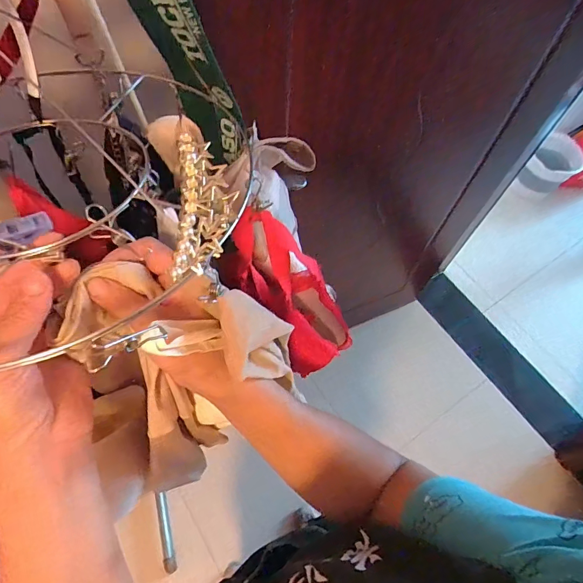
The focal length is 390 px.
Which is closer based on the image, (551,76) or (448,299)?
(551,76)

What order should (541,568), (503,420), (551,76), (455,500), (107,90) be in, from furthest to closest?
1. (503,420)
2. (551,76)
3. (107,90)
4. (455,500)
5. (541,568)

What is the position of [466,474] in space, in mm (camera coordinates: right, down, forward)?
(693, 727, 1557)

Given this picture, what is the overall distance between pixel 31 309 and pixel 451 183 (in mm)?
971

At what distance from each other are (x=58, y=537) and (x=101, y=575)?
44mm

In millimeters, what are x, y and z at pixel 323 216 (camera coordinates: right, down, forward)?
(122, -286, 1490)

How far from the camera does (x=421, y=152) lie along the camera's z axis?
3.366ft

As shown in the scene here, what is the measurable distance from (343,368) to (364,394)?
0.464 ft

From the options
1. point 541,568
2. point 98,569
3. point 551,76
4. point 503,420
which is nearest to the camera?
point 541,568

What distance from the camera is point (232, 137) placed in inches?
13.61

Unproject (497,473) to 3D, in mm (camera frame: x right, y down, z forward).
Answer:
(770, 679, 1463)

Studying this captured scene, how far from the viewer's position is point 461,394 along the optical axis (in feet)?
4.745

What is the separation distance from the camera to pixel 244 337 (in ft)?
0.866

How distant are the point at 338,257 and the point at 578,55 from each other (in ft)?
3.132

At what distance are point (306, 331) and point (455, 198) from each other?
28.93 inches

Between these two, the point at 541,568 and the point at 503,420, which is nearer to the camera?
the point at 541,568

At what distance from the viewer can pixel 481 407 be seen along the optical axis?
1.405 m

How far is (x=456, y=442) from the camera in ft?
5.072

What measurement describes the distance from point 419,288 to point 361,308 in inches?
10.75

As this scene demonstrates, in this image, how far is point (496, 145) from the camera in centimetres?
82.2

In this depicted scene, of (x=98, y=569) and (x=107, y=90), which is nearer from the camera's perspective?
(x=98, y=569)

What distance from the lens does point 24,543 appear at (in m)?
0.228

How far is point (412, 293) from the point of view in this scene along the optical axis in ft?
4.730
